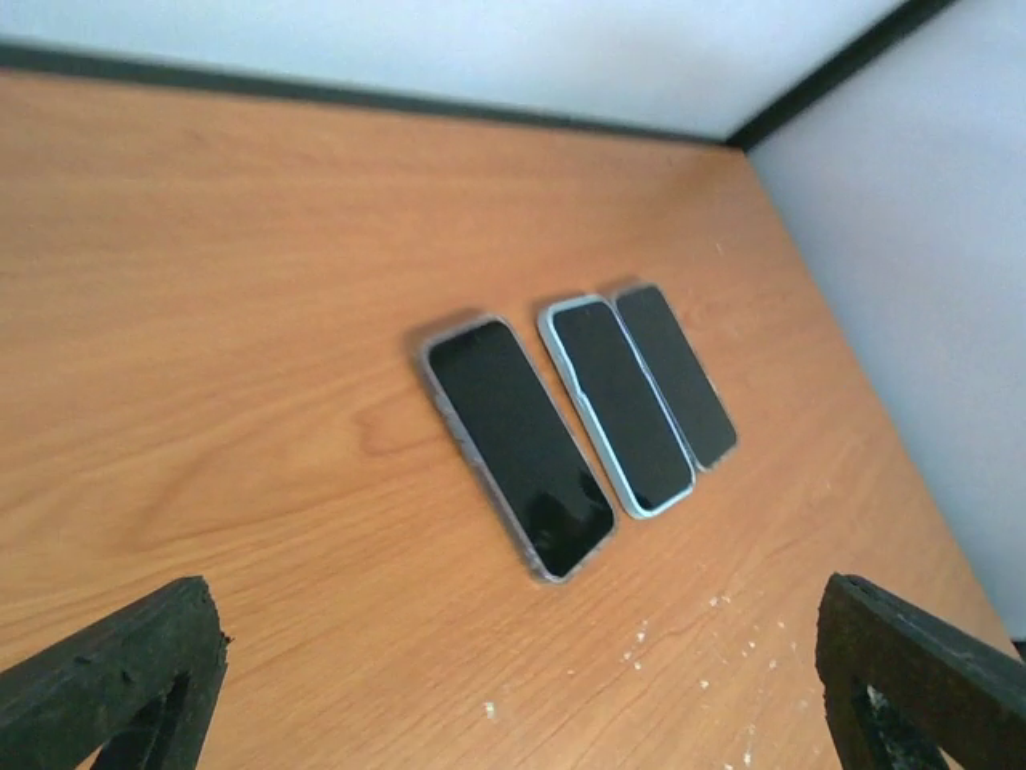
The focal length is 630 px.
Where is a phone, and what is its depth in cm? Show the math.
Location: (497, 408)
Endpoints: (452, 329), (584, 562)
Span in the image = √((584 − 452)² + (562 − 329)²) = 268 px
Physical span ≈ 15.0 cm
Depth = focal length × physical span / span in the image = 630 × 15.0 / 268 = 35.3 cm
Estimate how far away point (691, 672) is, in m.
0.382
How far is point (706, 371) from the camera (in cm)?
53.3
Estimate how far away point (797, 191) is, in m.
0.818
